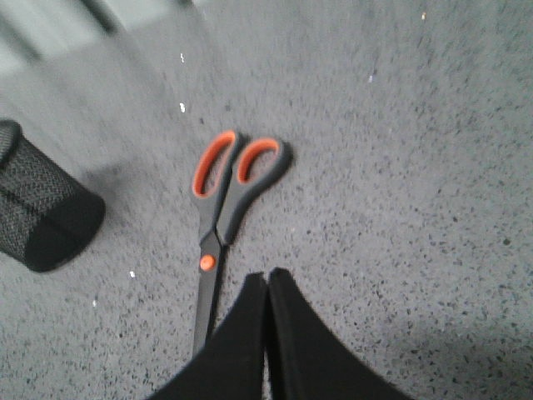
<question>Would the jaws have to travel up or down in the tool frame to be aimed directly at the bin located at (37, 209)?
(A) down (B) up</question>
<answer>A</answer>
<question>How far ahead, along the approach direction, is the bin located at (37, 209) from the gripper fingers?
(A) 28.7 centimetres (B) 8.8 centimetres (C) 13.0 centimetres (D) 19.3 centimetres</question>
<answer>D</answer>
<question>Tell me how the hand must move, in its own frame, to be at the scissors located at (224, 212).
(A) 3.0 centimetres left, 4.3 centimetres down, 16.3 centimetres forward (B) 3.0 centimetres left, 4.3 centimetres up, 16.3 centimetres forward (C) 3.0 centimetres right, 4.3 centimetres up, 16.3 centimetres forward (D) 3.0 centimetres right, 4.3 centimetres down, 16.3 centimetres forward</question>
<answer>A</answer>
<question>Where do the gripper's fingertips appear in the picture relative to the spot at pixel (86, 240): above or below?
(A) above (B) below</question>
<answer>B</answer>
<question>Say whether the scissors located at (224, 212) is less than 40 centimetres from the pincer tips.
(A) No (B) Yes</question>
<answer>B</answer>
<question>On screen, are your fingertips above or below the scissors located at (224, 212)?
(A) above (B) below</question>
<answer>B</answer>
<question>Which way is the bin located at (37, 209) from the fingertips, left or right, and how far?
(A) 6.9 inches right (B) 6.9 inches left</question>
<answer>B</answer>
